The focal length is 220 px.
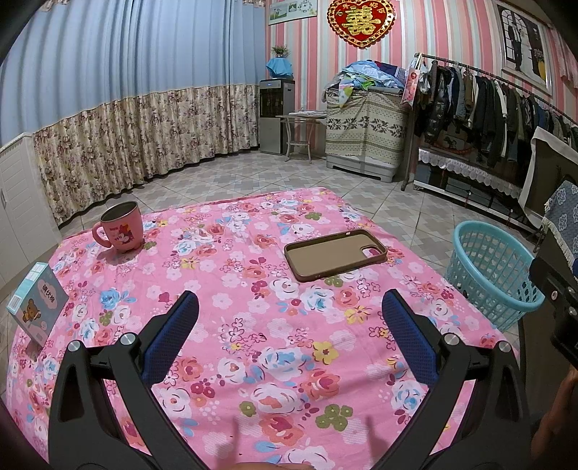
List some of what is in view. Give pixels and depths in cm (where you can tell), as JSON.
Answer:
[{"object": "pink mug", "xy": [121, 231], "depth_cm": 28.8}, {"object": "phone case", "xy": [335, 259], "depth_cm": 31.1}, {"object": "small box", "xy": [36, 302]}, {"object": "counter", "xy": [253, 347], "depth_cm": 19.6}]

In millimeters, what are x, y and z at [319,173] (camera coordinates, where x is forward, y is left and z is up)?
(2137, -305, 557)

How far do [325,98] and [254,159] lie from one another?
1.108 m

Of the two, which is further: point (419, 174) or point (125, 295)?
point (419, 174)

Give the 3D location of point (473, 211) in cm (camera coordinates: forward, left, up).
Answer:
(156.6, -174.3, 18.0)

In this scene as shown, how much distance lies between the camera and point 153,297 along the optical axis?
24.3 centimetres

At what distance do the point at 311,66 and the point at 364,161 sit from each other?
147.0cm

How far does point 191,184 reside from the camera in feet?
6.285

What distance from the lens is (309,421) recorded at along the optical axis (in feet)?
0.429

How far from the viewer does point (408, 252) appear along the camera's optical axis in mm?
324

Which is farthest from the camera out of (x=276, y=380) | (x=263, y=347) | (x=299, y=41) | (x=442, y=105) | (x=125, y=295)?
(x=299, y=41)

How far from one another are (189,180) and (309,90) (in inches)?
71.99

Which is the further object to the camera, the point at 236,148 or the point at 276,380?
the point at 236,148

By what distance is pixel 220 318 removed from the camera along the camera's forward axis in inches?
8.88

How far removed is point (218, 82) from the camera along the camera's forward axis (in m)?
2.166

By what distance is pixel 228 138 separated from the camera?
265.0 cm

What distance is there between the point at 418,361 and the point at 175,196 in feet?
6.370

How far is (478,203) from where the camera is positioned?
4.994 feet
